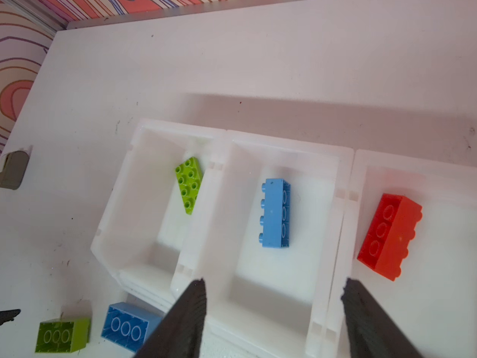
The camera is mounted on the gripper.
[request] From the camera's viewpoint, would 'go left of the red lego at pixel [398, 214]' be a good hint for finding the blue lego at pixel [274, 236]?
[A] no
[B] yes
[reply] B
[request] Trimming the image from the top edge downward, which of the green brick at pixel [61, 334] or the red lego at pixel [398, 214] stays visible longer?
[A] the red lego
[B] the green brick
[reply] B
[request] Should the camera swing left or right to bring the red lego at pixel [398, 214] toward the centre of the view?
[A] right
[B] left
[reply] A
[request] Suppose a depth sensor's output is colored so far things are bright and near things are dark. Which of the red lego at pixel [398, 214] or the green brick at pixel [61, 334] shows up darker?
[A] the red lego
[B] the green brick
[reply] A
